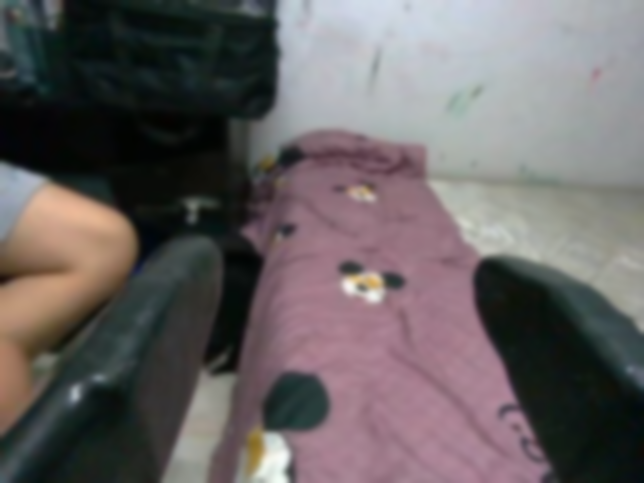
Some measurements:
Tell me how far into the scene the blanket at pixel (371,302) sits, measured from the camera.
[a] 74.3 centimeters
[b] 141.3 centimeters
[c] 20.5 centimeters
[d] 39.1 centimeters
[a] 74.3 centimeters

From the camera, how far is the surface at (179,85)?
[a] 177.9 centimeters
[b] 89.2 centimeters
[b] 89.2 centimeters

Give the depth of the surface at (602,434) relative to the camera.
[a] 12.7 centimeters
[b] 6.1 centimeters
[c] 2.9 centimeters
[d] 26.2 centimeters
[b] 6.1 centimeters

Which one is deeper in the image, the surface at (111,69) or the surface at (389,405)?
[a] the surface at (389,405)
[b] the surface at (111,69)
[b] the surface at (111,69)

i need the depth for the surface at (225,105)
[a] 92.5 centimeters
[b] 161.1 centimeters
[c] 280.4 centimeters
[a] 92.5 centimeters

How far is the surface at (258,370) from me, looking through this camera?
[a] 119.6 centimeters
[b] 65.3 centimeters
[b] 65.3 centimeters

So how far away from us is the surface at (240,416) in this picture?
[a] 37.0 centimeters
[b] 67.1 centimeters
[b] 67.1 centimeters

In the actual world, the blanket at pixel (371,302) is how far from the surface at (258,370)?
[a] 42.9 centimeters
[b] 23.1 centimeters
[b] 23.1 centimeters

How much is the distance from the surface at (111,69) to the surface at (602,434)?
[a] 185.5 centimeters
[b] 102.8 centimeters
[b] 102.8 centimeters

